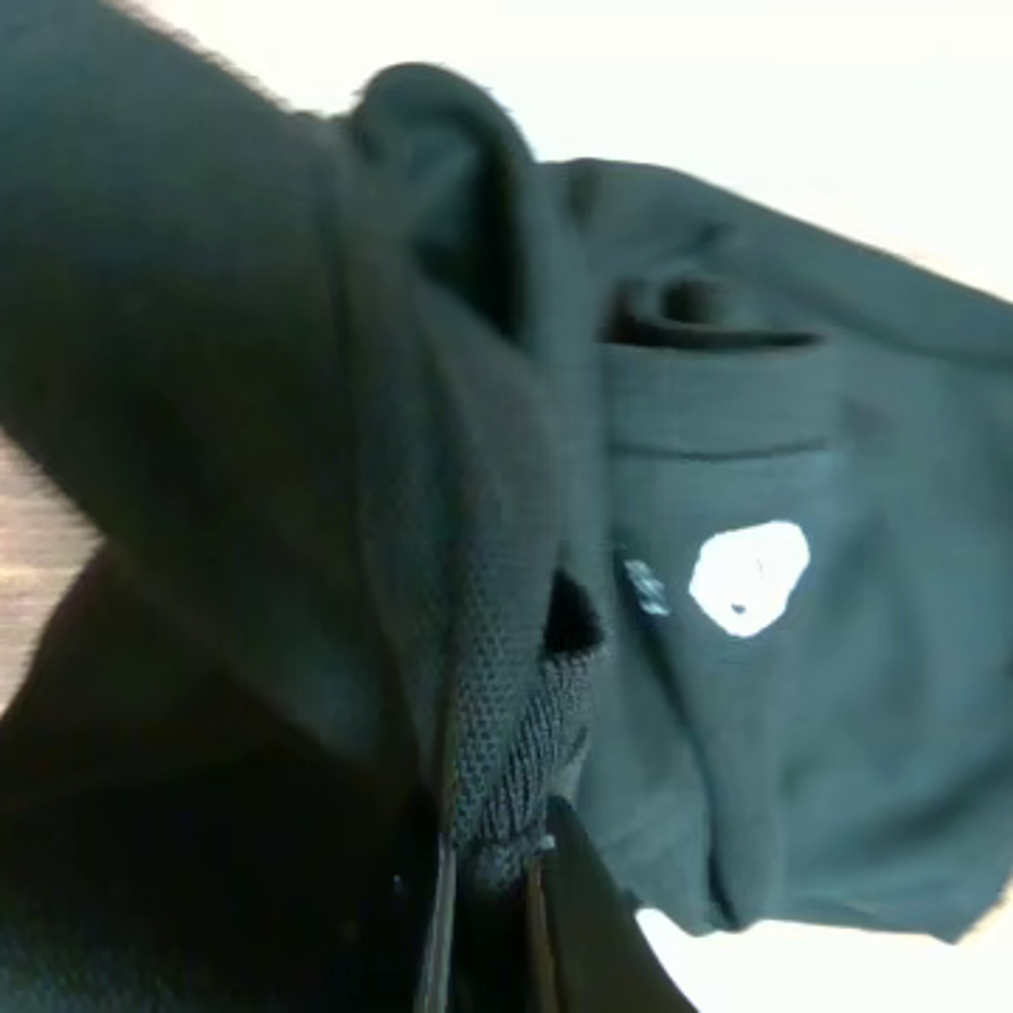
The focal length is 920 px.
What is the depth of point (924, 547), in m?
0.270
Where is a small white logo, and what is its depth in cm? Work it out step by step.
Position in the image: (755, 558)
Edges: (721, 622), (771, 521)
Span in pixels = √((771 - 721)² + (622 - 521)²) = 113 px
Physical span ≈ 3.0 cm
Distance from the camera = focal length × physical span / span in pixels = 920 × 3.0 / 113 = 24.4 cm
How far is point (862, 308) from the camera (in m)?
0.254
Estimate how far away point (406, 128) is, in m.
0.219
